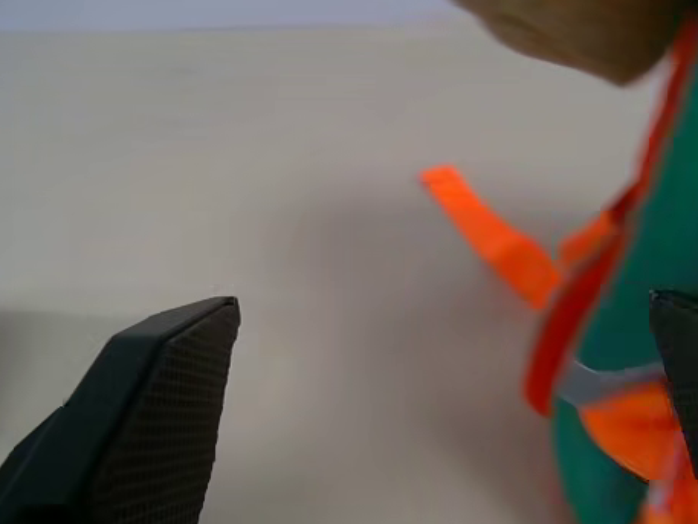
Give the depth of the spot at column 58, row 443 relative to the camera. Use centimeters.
Somewhere near 6.3 cm.
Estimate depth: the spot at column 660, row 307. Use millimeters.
The spot at column 660, row 307 sits about 95 mm away.
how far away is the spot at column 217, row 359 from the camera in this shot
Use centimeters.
9.4 cm.
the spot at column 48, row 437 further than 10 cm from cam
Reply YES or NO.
NO
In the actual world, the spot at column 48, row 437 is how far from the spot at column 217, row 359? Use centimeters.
Around 3.3 cm, point to point.
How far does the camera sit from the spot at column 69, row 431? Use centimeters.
Maybe 6.4 cm.
